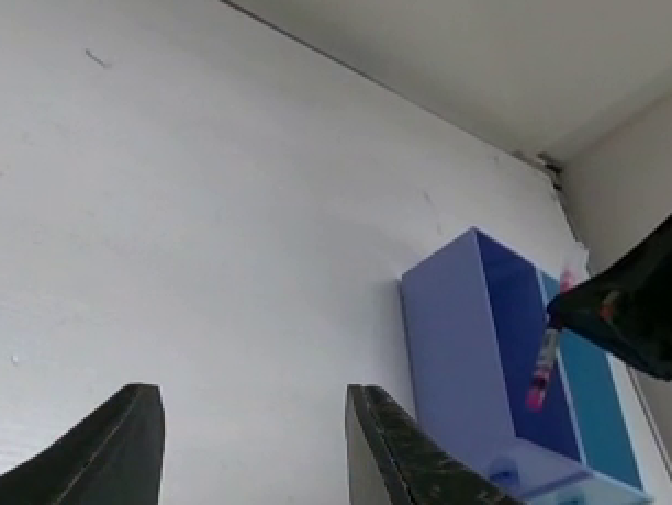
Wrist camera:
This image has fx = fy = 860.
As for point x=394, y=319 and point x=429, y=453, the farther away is point x=394, y=319.
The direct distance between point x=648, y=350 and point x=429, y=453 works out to 40.6 cm.
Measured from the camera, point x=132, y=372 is 41.5 cm away.
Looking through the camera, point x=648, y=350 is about 47.9 cm away.
